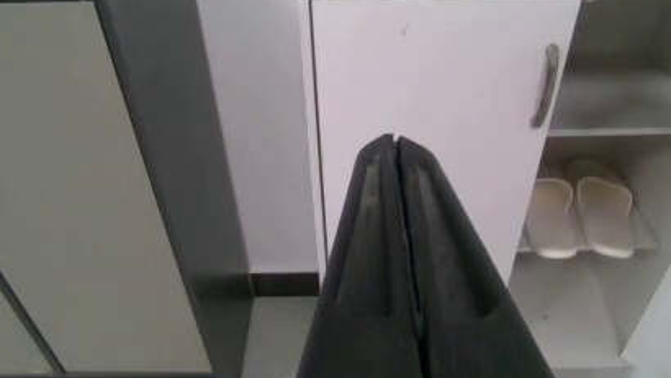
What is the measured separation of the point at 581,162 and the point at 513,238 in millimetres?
303

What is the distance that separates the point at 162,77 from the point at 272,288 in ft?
2.044

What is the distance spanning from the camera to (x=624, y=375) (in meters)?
0.935

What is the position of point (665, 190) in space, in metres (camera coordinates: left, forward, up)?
(-0.442, 0.723, -0.002)

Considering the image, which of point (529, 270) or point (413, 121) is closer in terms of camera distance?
point (413, 121)

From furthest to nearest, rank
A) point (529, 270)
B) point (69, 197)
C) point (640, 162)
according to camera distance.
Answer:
point (529, 270)
point (640, 162)
point (69, 197)

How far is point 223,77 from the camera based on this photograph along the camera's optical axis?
32.31 inches

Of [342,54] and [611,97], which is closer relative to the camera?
[342,54]

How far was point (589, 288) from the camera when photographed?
37.41 inches

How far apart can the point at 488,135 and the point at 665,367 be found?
0.522m

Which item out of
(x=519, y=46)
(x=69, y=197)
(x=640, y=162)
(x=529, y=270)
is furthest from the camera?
(x=529, y=270)

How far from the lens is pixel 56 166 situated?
0.592m

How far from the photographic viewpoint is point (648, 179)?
2.517ft

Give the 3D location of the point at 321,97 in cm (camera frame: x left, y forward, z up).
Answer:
(1.4, 52.7, 8.8)

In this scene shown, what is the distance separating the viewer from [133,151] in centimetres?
57.3

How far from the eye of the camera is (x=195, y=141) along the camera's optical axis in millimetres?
736

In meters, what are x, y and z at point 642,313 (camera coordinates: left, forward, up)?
(-0.438, 0.774, -0.178)

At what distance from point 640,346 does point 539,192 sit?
0.892ft

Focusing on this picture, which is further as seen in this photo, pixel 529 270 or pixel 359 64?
pixel 529 270

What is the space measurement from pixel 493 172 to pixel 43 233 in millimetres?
527

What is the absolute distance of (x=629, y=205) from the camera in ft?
2.618

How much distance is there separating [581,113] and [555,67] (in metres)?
0.193

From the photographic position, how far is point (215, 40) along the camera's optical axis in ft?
2.568
